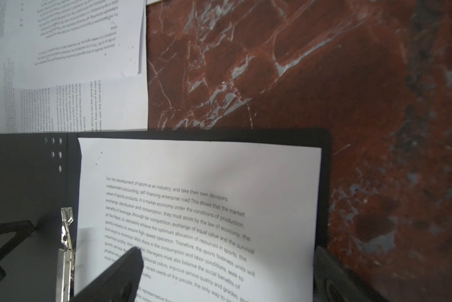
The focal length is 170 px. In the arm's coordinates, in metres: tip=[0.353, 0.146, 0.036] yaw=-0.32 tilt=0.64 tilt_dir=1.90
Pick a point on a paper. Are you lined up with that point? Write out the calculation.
Paper: at (214, 205)
Where the gripper would land if lowered vertically: (238, 239)
Error right in the image: about -0.017 m
Error up in the image: about 0.019 m
Image right, in the arm's axes = (cos(yaw), sin(yaw)) = (cos(-0.32), sin(-0.32)) = (0.949, -0.315)
Image up, in the arm's axes = (-sin(yaw), cos(yaw)) = (0.315, 0.949)
Move = error right * image right + error up * image up = -0.017 * (0.949, -0.315) + 0.019 * (0.315, 0.949) = (-0.010, 0.023) m
New position = tip + move = (0.353, 0.146) + (-0.010, 0.023) = (0.343, 0.169) m
Length of the move = sqrt((-0.010)^2 + 0.023^2) = 0.025 m
Lined up (within 0.02 m)? 0.025 >= 0.02, so no
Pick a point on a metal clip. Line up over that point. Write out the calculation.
Metal clip: at (66, 252)
Where the gripper would land if lowered vertically: (238, 239)
Error right in the image: about -0.192 m
Error up in the image: about -0.043 m
Image right, in the arm's axes = (cos(yaw), sin(yaw)) = (cos(-0.32), sin(-0.32)) = (0.949, -0.315)
Image up, in the arm's axes = (-sin(yaw), cos(yaw)) = (0.315, 0.949)
Move = error right * image right + error up * image up = -0.192 * (0.949, -0.315) + (-0.043) * (0.315, 0.949) = (-0.196, 0.020) m
New position = tip + move = (0.353, 0.146) + (-0.196, 0.020) = (0.157, 0.166) m
Length of the move = sqrt((-0.196)^2 + 0.020^2) = 0.197 m
Lined up already (within 0.02 m)? 0.197 >= 0.02, so no
